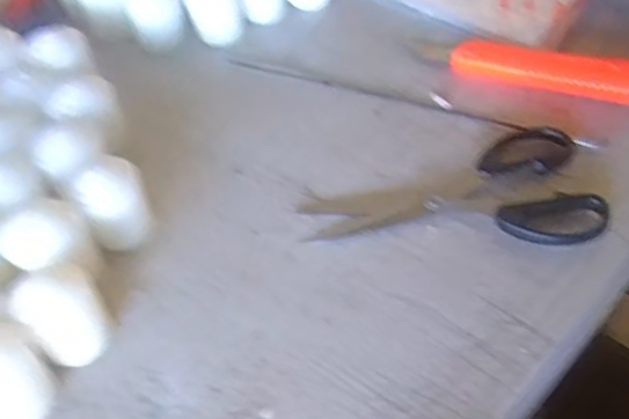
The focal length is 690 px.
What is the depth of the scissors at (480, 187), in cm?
40.1
